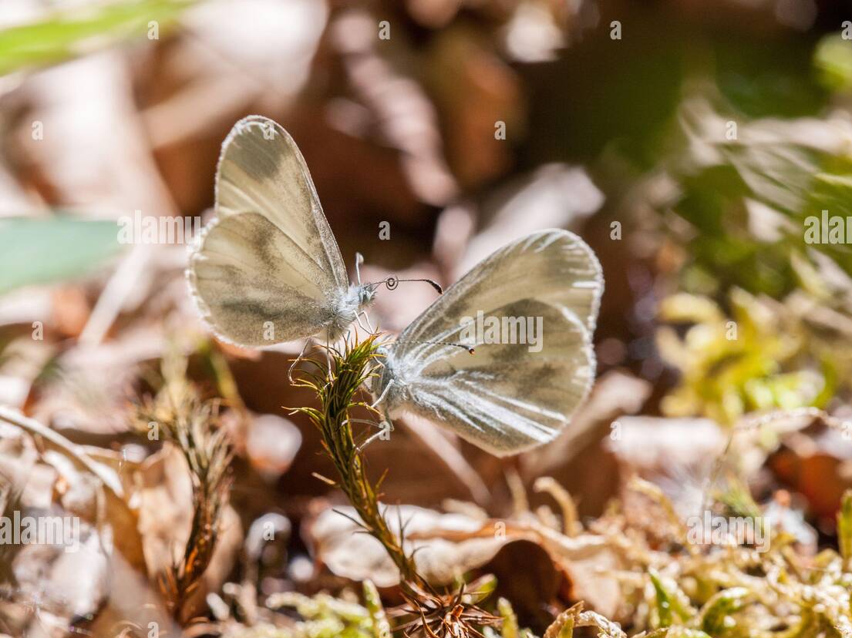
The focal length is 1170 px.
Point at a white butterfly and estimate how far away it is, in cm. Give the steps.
Location: (271, 247)
Opposite edges: (244, 119), (291, 340)
Span in the image = sqrt((291 - 244)^2 + (340 - 119)^2) = 226 px
Physical span ≈ 2.3 cm
Distance from the camera = focal length * physical span / span in the image = 1170 * 2.3 / 226 = 11.9 cm
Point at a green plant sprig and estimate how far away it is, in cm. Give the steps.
Location: (343, 437)
Opposite edges: (324, 344), (405, 581)
Span in the image = sqrt((405 - 324)^2 + (581 - 344)^2) = 250 px
Physical span ≈ 2.4 cm
Distance from the camera = focal length * physical span / span in the image = 1170 * 2.4 / 250 = 11.2 cm
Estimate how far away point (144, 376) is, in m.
0.16
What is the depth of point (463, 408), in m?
0.13
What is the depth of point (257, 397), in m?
0.16
